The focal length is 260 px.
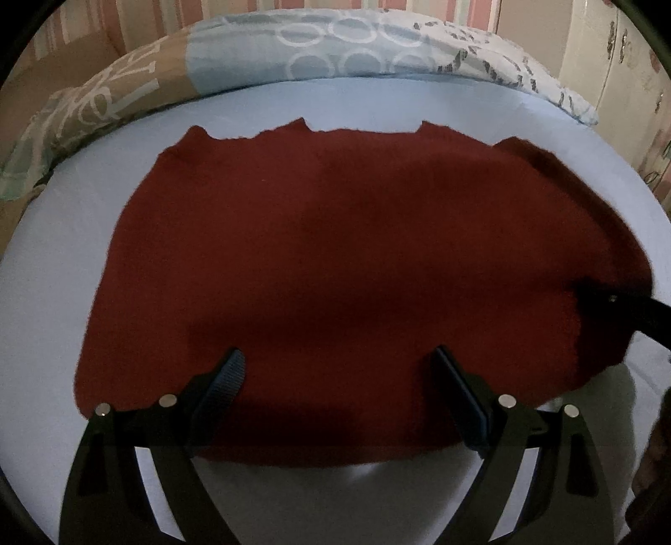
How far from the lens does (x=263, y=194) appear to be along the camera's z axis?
0.509ft

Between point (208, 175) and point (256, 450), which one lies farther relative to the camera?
point (208, 175)

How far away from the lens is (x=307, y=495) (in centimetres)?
8.9

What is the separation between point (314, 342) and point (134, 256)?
12.9 cm

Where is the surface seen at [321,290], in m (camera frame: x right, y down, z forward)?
(-0.007, 0.007, 0.119)

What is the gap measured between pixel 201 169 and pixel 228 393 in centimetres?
17.8

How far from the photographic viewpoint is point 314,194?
0.149 meters

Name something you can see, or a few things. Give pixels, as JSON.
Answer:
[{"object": "cream cupboard", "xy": [620, 75]}, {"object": "patterned quilt", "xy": [335, 45]}]

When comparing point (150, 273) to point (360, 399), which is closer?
point (360, 399)

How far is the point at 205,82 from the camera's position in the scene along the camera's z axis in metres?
0.355

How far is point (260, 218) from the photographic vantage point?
0.468 ft

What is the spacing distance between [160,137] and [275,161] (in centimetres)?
29.4

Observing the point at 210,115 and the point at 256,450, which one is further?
the point at 210,115

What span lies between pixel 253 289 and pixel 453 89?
1.702 feet

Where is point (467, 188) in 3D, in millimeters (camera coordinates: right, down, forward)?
(90, -59, 153)

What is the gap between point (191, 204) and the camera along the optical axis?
15.7 cm

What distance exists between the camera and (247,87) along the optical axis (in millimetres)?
387

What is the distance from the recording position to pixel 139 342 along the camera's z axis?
0.104 meters
